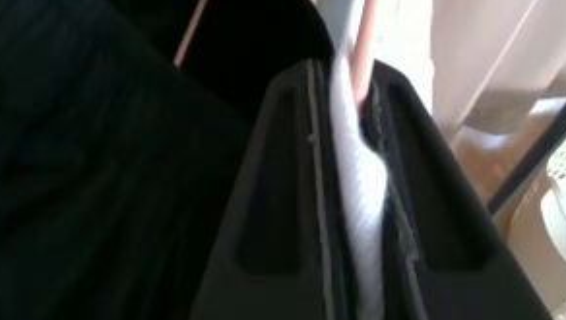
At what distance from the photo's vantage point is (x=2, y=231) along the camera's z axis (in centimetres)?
18.8

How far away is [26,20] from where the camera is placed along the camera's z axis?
0.18 meters

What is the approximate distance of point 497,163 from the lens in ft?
4.19

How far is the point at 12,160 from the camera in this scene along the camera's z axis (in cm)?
18.6
